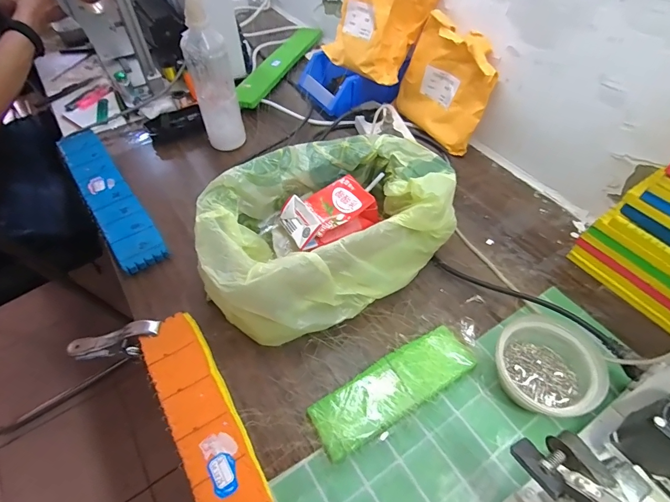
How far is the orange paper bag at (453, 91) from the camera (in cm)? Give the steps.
Opposite edges: (476, 32), (431, 136)
Real size ≈ 18.9 cm
Size in pixels = sqrt((476 - 431)^2 + (136 - 32)^2) = 113 px
Focal length ≈ 380 px
Distance = focal length * real size / size in pixels = 380 * 18.9 / 113 = 63.6 cm
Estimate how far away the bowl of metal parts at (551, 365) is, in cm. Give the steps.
Opposite edges: (495, 365), (608, 365)
Real size ≈ 11.6 cm
Size in pixels = 608 - 495 = 113 px
Distance = focal length * real size / size in pixels = 380 * 11.6 / 113 = 39.0 cm
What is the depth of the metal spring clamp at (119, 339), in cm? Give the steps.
Opposite edges: (67, 353), (160, 324)
Real size ≈ 11.4 cm
Size in pixels = sqrt((160 - 67)^2 + (353 - 324)^2) = 97 px
Distance = focal length * real size / size in pixels = 380 * 11.4 / 97 = 44.7 cm
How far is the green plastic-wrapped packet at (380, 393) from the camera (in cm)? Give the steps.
Opposite edges: (318, 437), (461, 341)
Real size ≈ 18.1 cm
Size in pixels = sqrt((461 - 318)^2 + (437 - 341)^2) = 172 px
Distance = focal length * real size / size in pixels = 380 * 18.1 / 172 = 40.0 cm
